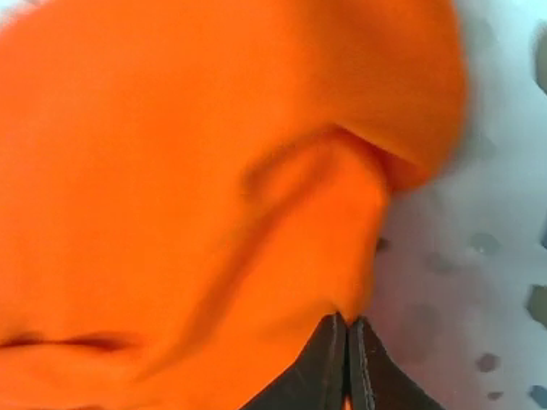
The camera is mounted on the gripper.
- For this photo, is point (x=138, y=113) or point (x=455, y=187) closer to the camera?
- Point (x=455, y=187).
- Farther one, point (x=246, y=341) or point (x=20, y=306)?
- Point (x=20, y=306).
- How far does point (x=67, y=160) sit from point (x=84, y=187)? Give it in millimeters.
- About 11 millimetres.
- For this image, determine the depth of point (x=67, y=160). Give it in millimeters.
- About 214 millimetres.
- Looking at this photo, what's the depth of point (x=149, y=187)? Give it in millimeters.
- About 203 millimetres.
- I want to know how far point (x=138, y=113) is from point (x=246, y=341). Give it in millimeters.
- About 84 millimetres.
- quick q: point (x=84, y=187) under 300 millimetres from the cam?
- Yes.
